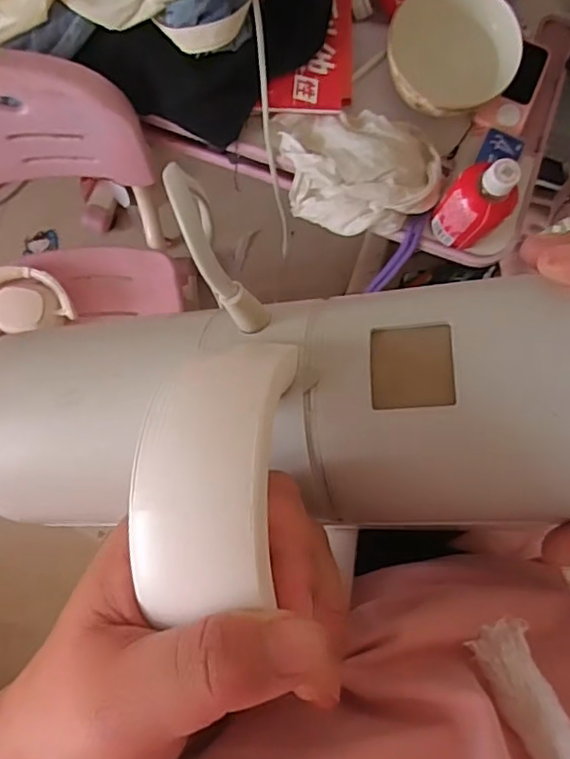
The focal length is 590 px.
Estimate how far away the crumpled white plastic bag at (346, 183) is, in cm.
69.1
